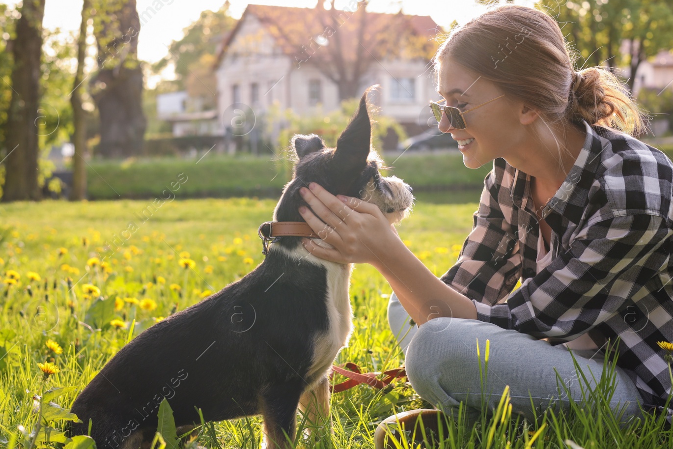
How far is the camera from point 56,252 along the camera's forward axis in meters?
7.21

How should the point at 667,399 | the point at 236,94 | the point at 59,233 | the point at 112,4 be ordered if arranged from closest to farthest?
the point at 667,399 → the point at 59,233 → the point at 112,4 → the point at 236,94

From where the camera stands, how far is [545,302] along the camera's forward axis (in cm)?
230

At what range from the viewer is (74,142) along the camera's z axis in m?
17.1

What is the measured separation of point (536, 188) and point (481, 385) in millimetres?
1151

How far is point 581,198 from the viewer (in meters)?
2.40

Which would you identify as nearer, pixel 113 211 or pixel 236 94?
pixel 113 211

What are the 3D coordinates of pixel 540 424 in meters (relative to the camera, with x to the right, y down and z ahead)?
(0.85, 0.83, 2.37)

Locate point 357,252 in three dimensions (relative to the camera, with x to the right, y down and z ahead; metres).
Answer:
(0.09, 0.12, 2.46)

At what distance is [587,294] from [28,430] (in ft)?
7.71

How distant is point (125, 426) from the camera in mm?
2316

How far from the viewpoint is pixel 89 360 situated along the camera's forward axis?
3221 millimetres

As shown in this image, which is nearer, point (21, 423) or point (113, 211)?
point (21, 423)

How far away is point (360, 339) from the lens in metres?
3.62

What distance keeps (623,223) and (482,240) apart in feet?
3.49

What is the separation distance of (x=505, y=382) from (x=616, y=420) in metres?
0.43

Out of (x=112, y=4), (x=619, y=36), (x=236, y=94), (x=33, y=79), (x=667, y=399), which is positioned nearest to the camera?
(x=667, y=399)

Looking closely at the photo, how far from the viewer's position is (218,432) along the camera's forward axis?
2747mm

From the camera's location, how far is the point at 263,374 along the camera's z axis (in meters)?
2.38

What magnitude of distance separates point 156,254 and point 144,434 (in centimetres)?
498

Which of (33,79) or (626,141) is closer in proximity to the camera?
(626,141)

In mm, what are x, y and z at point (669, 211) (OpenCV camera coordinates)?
(1293, -51, 2195)

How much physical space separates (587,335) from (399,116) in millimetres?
38971
